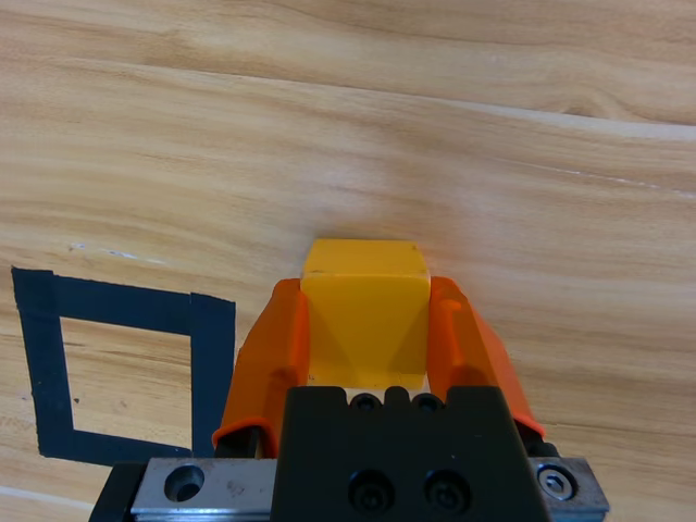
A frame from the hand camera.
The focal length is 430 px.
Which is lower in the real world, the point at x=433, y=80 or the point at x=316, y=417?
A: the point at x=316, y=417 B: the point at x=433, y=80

B

